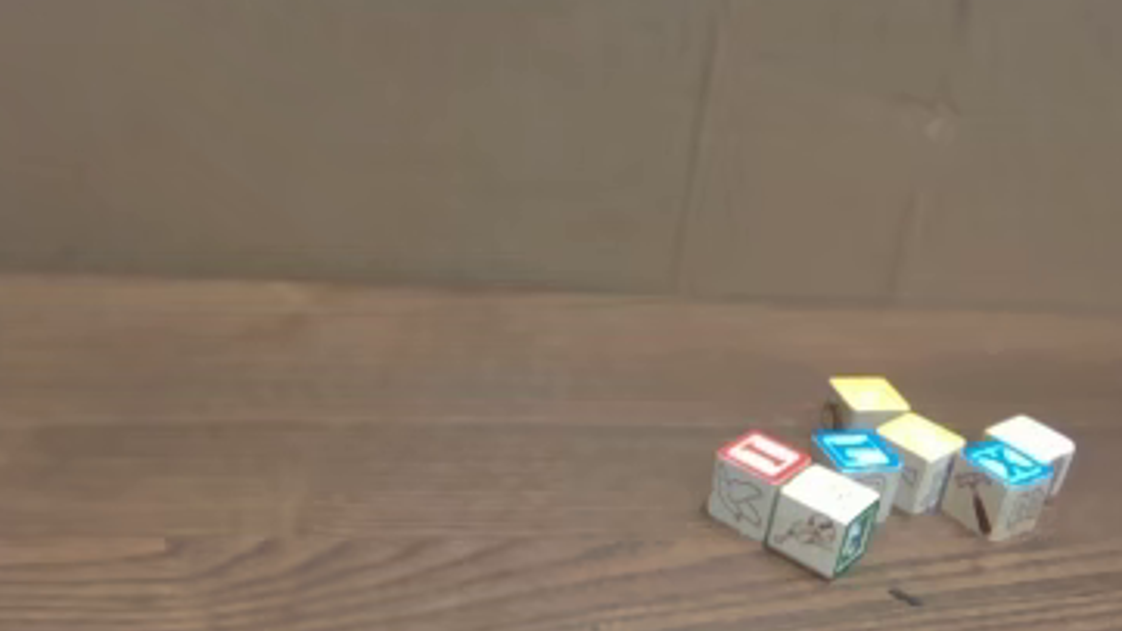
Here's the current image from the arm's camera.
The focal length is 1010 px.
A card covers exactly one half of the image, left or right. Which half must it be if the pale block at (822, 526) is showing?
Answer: left
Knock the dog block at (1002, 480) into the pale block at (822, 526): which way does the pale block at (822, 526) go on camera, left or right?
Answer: left
